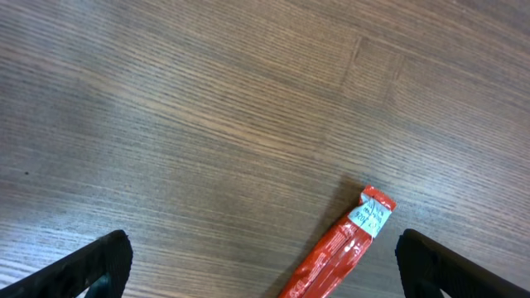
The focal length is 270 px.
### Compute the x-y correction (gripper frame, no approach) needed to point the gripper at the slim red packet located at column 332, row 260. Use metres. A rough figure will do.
Move the gripper 0.05 metres to the right and 0.09 metres down.

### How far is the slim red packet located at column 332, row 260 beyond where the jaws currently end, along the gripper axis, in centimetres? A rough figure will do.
Approximately 7 centimetres.

